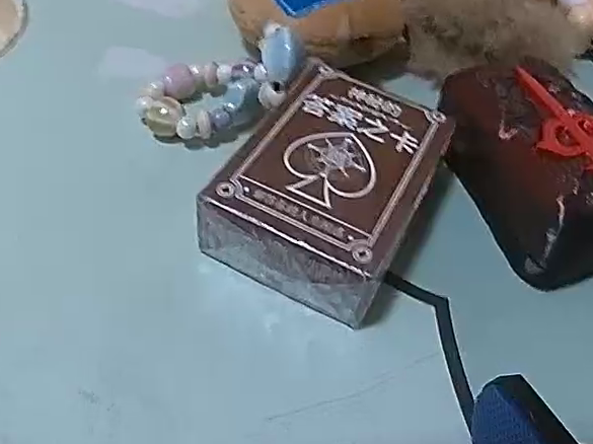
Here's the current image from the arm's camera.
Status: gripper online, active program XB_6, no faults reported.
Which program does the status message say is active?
XB_6

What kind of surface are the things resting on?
A pale blue-green tabletop

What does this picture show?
A brown box with a spade design sits on a pale surface, with a beaded bracelet, a fuzzy brown item and a dark item with a red piece on it nearby.

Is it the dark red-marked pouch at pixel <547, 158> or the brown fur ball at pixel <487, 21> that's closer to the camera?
The dark red-marked pouch.

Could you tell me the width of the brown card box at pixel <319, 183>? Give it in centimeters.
Approx. 4.0 cm.

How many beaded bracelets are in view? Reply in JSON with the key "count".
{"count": 1}

